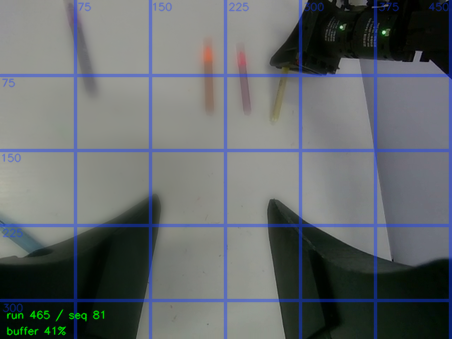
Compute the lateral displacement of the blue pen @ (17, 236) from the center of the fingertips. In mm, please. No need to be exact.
Left 182 millimeters.
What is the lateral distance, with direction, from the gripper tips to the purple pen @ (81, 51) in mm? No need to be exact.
Left 156 millimeters.
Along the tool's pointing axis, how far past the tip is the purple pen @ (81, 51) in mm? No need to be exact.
Roughly 212 millimeters.
